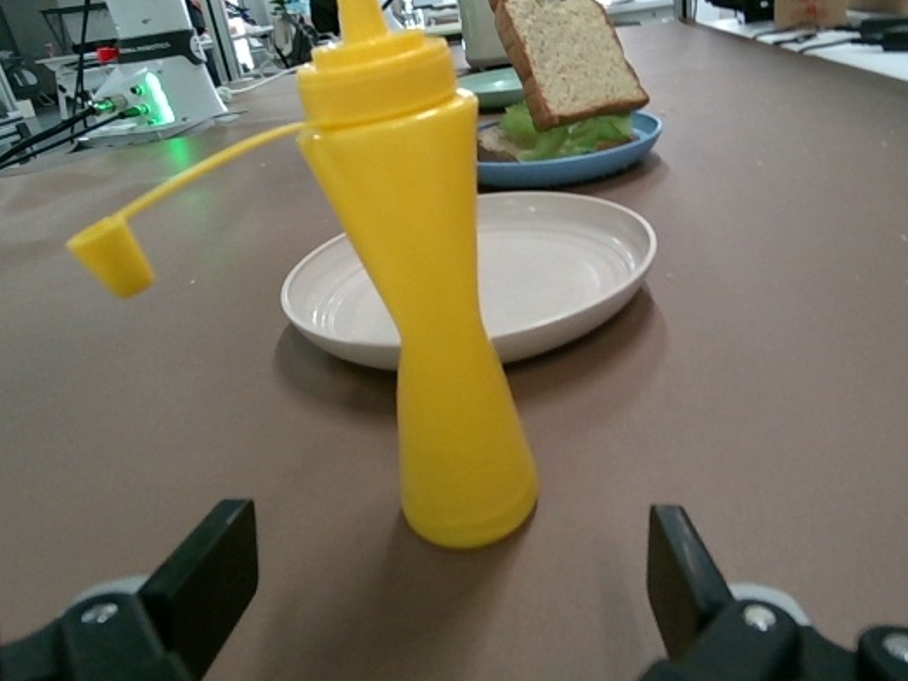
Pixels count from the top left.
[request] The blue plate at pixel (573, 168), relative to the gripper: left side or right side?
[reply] My answer: right.
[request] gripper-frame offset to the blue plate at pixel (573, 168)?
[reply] You'd move 69 millimetres right, 99 millimetres up and 363 millimetres forward.
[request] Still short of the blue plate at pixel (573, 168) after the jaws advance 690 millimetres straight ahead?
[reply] no
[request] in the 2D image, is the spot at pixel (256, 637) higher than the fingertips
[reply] No.
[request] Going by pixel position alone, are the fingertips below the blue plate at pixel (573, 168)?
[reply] Yes.
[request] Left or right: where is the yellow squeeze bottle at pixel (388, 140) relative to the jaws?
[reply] Left, I think.
